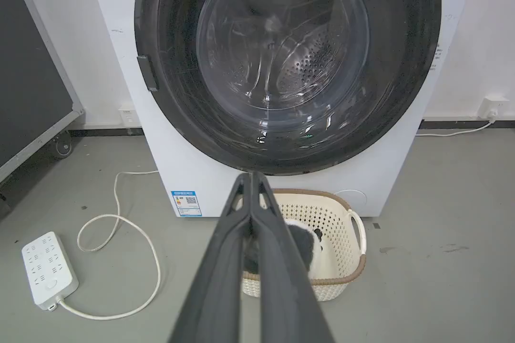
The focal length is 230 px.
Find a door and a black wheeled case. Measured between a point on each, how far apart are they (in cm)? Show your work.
Door: pixel (179, 115), depth ≈ 46.2 cm
Black wheeled case: pixel (2, 95), depth ≈ 74.4 cm
Difference in the image plane ≈ 72.4 cm
Depth difference = 74.4 − 46.2 = 28.2 cm
Total distance = √(difference in the image plane² + depth difference²) = √(72.4² + 28.2²) = 77.7 cm
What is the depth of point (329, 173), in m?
0.577
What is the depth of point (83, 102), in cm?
110.1
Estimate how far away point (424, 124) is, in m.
1.067
